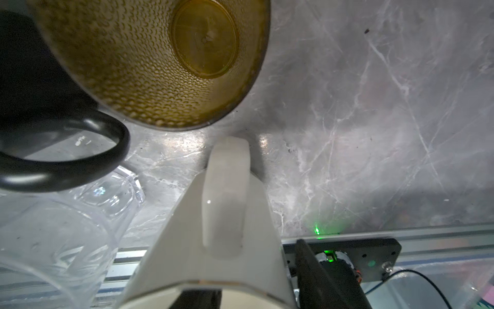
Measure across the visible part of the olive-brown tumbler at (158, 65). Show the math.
Physical span ≈ 6.5 cm
Endpoints: (62, 65), (261, 65)
Span in pixels = 261 - 62 = 199 px
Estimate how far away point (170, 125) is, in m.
0.07
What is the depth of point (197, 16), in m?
0.12
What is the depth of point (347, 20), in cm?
12.8
